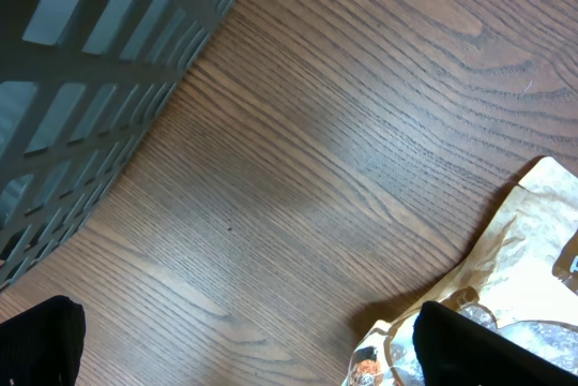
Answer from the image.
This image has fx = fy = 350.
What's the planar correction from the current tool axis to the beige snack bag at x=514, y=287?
Right: 7.2 in, down: 3.4 in
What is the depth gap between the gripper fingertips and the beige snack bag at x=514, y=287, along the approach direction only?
4.3 in
